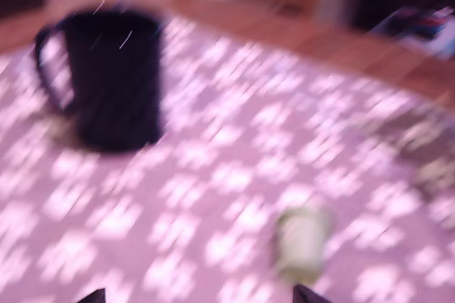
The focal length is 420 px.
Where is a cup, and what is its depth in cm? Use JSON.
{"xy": [104, 103], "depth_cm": 33.4}
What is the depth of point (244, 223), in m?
0.315
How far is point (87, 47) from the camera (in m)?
0.311
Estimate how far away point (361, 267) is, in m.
0.283
